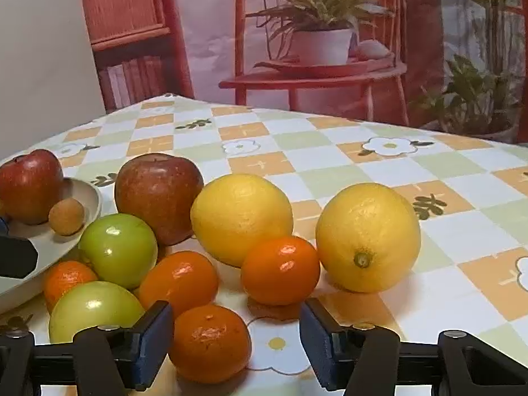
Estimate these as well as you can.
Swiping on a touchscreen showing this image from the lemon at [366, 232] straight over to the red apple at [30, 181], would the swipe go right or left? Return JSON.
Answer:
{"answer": "left"}
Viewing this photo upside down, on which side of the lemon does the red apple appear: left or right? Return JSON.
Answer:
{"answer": "right"}
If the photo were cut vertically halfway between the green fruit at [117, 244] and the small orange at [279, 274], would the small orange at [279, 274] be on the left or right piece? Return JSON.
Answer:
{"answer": "right"}
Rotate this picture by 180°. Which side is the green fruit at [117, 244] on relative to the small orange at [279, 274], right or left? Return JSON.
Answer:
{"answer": "right"}
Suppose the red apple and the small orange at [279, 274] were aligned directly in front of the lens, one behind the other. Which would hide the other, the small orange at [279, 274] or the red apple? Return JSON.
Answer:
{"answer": "the small orange"}
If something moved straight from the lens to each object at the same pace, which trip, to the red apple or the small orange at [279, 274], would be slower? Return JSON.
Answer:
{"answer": "the red apple"}
